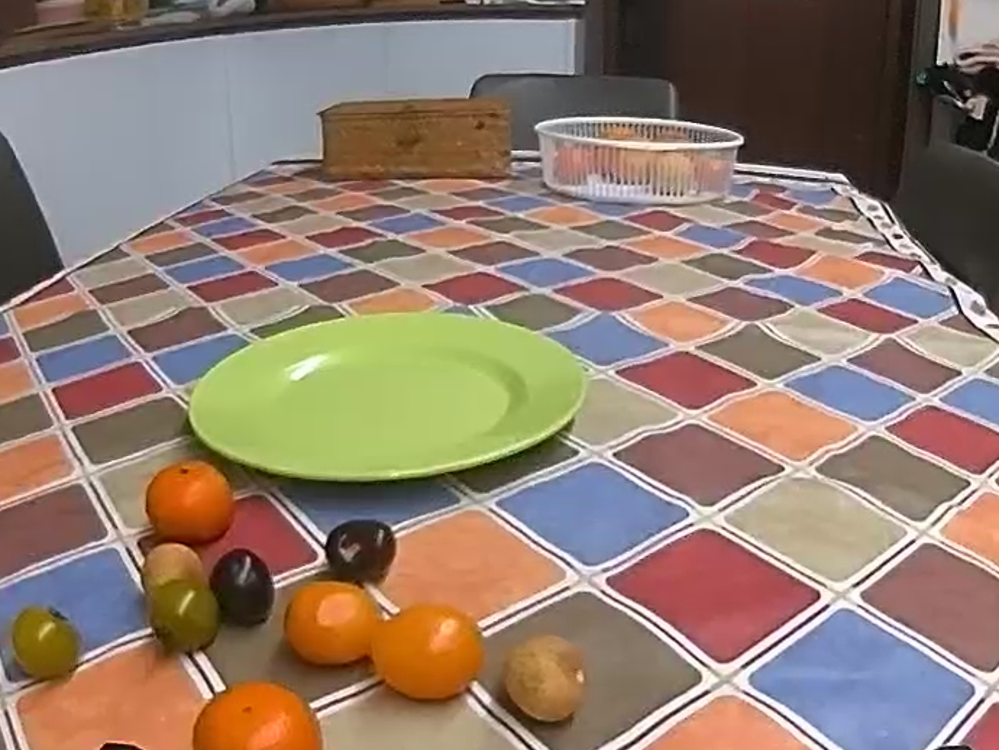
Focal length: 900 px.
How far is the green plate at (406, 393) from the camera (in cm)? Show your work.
True span ≈ 21.6 cm
Edges: (190, 413), (583, 381)
Span in pixels = √((583 - 190)² + (413 - 381)²) = 394 px
Depth = focal length × true span / span in pixels = 900 × 21.6 / 394 = 49.3 cm
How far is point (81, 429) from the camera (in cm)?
48.3
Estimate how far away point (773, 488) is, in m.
0.428
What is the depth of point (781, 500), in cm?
41.9
